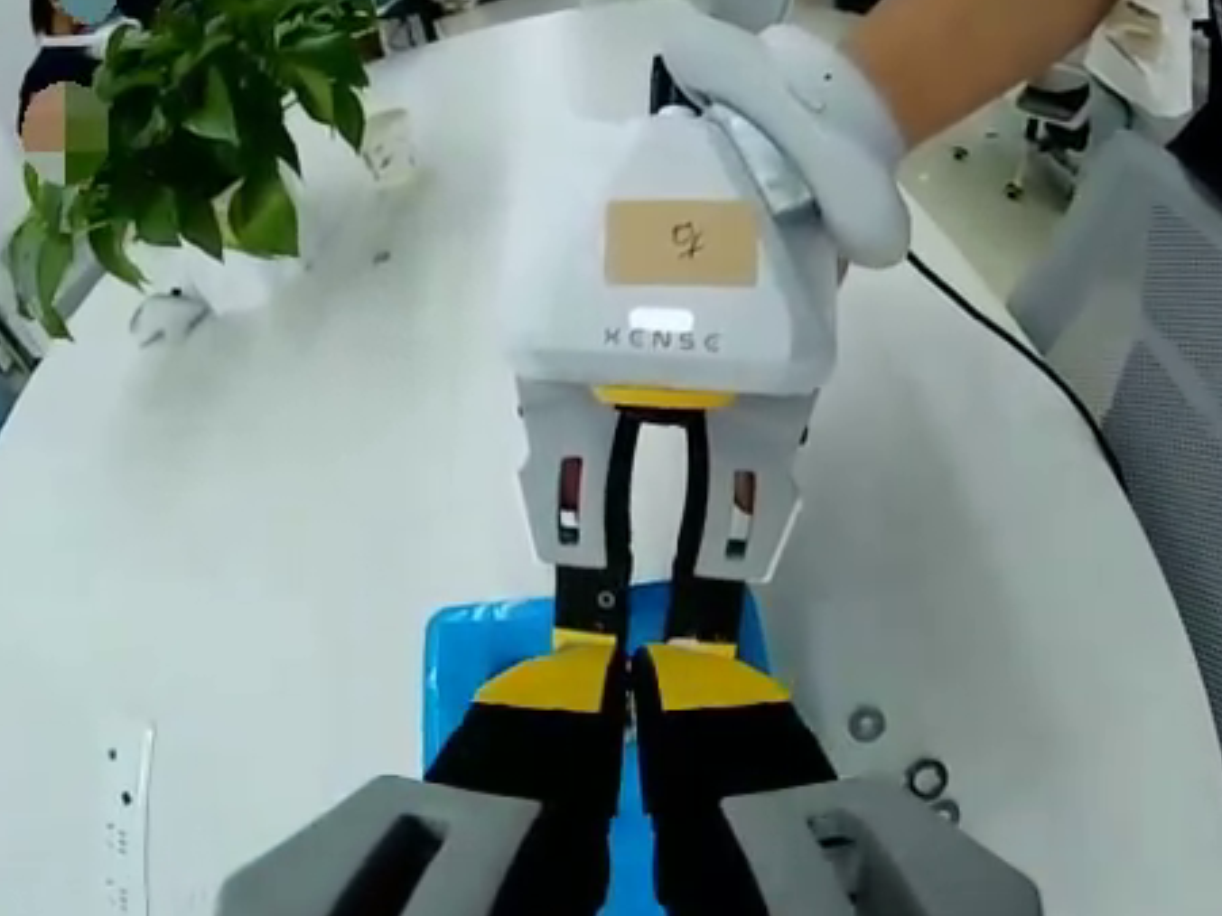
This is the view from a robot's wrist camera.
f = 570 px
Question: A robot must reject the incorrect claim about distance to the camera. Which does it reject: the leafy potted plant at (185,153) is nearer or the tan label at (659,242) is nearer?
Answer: the leafy potted plant is nearer

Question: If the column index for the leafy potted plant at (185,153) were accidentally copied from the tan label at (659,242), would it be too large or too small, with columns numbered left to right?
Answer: too large

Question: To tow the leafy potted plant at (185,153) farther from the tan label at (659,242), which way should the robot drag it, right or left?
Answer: left

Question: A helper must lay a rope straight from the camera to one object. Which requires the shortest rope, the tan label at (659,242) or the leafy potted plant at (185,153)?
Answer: the tan label

